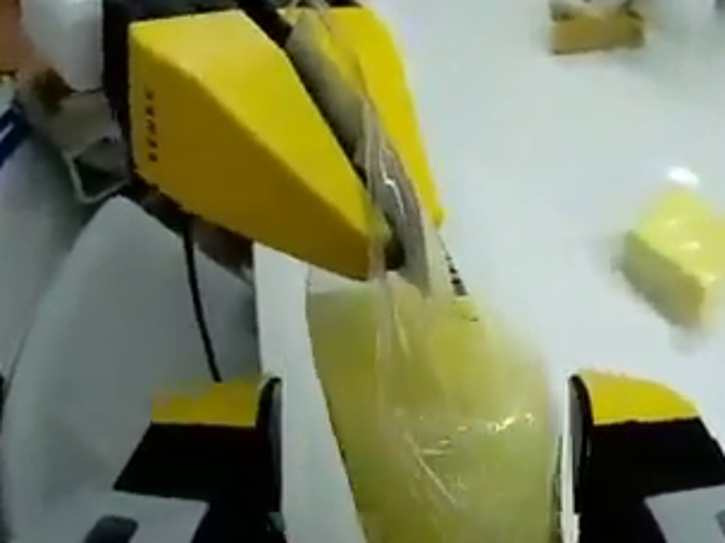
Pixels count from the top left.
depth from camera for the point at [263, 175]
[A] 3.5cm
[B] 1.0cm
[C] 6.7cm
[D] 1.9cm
C
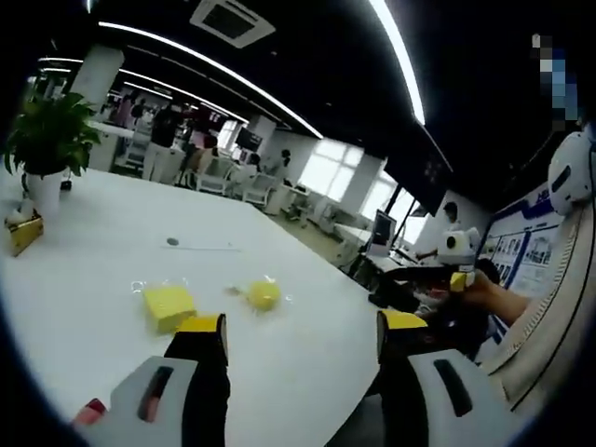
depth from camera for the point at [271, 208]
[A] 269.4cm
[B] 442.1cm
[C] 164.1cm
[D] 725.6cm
B
